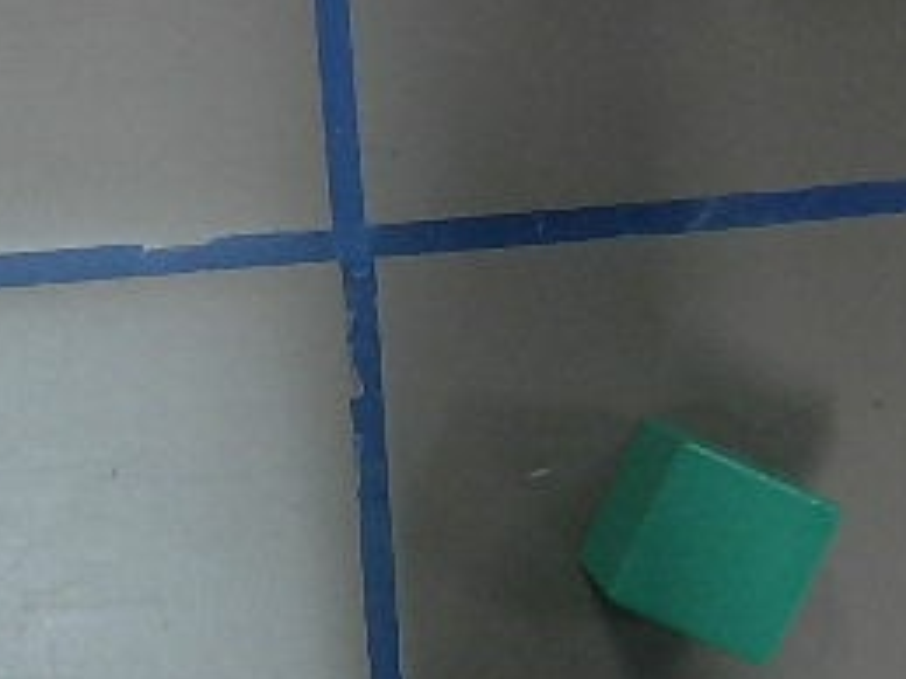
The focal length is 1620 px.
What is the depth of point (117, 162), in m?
0.48
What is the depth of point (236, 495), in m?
0.50
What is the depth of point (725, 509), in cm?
44.3
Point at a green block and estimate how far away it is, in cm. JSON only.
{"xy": [701, 544], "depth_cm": 44.5}
